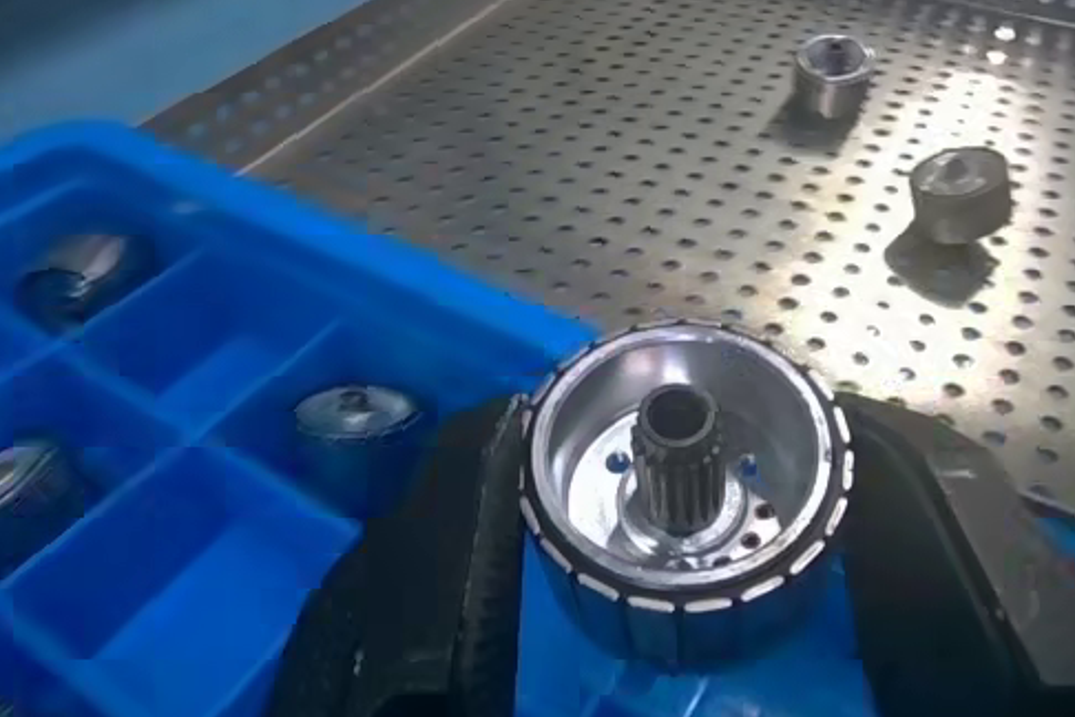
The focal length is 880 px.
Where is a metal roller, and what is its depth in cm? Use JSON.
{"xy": [686, 485], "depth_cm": 9.0}
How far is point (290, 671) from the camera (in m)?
0.07
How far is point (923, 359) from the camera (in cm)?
27.8
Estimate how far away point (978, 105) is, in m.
0.40
